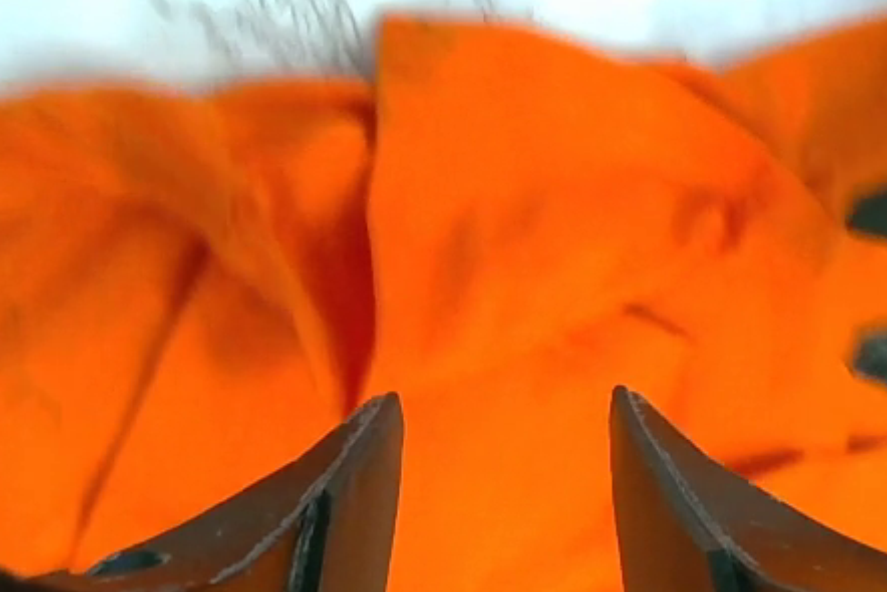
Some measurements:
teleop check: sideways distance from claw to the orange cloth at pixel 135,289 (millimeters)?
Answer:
Roughly 88mm left.
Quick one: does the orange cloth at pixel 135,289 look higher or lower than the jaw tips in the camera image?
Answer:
In the camera image, the orange cloth at pixel 135,289 appears higher than the jaw tips.
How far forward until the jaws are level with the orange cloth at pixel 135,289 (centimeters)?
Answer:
Estimated 4.4cm.
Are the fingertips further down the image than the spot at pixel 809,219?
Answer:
Yes.
